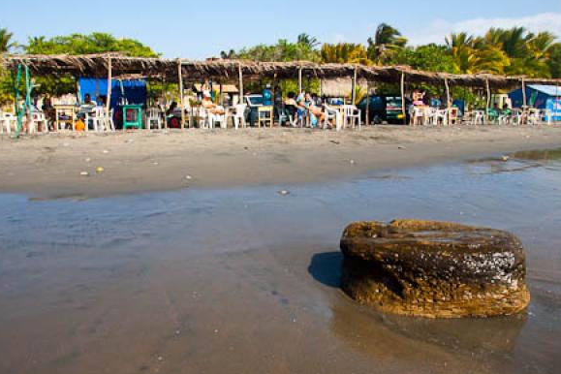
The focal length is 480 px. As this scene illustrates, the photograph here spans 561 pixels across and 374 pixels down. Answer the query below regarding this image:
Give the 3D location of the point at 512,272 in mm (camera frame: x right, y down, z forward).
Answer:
(1669, 618, 3421)

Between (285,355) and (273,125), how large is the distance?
1659 cm

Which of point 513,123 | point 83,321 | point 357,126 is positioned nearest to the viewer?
point 83,321

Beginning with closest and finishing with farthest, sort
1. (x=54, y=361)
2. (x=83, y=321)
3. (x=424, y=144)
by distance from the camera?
(x=54, y=361) < (x=83, y=321) < (x=424, y=144)

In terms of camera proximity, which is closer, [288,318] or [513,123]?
[288,318]

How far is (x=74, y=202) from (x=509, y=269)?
5546mm

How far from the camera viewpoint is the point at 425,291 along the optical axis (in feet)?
11.1

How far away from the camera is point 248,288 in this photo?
3862 mm

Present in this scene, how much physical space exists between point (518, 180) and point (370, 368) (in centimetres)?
780

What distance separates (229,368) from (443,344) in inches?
53.2

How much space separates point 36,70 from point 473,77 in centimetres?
2034

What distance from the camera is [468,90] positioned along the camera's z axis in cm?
3123

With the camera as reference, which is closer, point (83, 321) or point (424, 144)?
point (83, 321)

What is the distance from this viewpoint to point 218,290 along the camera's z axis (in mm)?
3808

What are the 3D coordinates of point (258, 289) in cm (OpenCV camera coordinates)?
(-18, 82, 385)

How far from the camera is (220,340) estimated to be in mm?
3011

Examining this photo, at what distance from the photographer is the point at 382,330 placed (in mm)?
3173

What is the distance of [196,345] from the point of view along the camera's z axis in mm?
2941

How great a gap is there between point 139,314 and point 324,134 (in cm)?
1255

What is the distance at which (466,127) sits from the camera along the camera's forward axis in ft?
68.3

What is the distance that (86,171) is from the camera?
8.91 m

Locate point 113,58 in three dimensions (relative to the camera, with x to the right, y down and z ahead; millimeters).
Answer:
(-5490, -4220, 16223)

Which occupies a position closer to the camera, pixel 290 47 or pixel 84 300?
pixel 84 300
